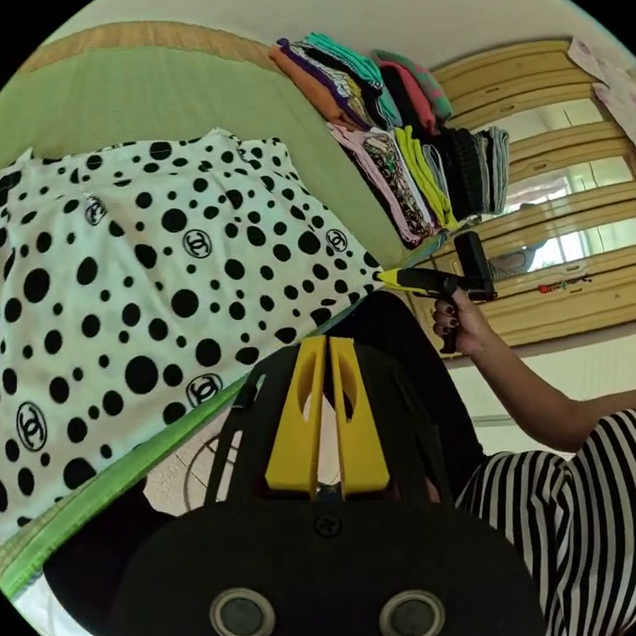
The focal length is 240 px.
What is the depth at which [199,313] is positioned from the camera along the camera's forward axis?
33.9 centimetres

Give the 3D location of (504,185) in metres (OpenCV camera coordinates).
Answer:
(1.262, -0.969, 1.196)

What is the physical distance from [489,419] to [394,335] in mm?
2813

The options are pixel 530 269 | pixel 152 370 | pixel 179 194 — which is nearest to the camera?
pixel 152 370

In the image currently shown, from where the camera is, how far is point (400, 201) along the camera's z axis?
101.9cm

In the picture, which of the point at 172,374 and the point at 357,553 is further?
the point at 172,374

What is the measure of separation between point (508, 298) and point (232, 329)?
258.5 centimetres

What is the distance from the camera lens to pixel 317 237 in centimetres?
54.5

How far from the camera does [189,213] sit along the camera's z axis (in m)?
0.375

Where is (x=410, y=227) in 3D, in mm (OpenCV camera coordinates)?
(433, -442, 1045)

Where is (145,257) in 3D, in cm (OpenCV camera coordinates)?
(-26.5, -10.0, 30.5)

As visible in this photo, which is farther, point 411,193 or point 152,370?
point 411,193

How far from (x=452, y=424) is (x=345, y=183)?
0.919m

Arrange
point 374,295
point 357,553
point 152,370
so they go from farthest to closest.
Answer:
point 374,295 > point 152,370 > point 357,553

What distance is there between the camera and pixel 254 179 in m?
0.475

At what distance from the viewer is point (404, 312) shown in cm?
70.9

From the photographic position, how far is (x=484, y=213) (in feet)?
4.501

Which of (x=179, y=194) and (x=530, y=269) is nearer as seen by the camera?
(x=179, y=194)

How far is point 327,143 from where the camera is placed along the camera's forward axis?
2.877 feet

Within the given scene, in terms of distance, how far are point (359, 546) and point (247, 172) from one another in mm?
610

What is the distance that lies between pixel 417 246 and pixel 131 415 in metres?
1.278

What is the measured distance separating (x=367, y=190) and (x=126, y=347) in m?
1.076

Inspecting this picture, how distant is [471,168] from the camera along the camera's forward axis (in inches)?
49.07
